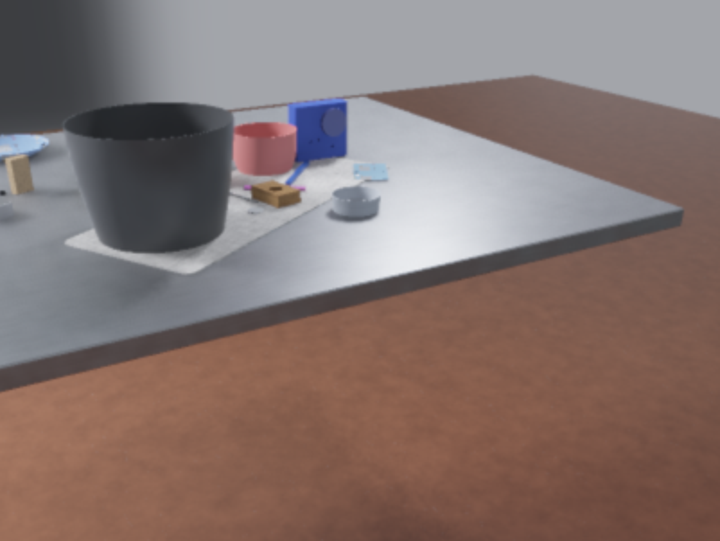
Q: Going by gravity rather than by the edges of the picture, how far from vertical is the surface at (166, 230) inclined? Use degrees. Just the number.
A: 11
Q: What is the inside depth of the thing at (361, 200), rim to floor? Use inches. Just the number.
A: 0.7
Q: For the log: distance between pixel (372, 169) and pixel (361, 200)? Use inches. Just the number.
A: 6.2
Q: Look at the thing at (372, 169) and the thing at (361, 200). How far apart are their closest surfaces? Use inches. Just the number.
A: 3.7
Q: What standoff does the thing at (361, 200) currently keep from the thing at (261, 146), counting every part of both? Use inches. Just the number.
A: 6.1
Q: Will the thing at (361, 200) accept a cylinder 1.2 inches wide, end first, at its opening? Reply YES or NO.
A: YES
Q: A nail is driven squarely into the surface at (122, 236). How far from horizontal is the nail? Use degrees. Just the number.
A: 12
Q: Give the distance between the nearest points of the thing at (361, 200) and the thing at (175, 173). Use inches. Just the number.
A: 5.8
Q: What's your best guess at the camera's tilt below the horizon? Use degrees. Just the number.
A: 23
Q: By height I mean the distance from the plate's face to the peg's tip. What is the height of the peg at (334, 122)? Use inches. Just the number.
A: 0.3
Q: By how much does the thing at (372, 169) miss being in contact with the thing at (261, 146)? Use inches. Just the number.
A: 3.7
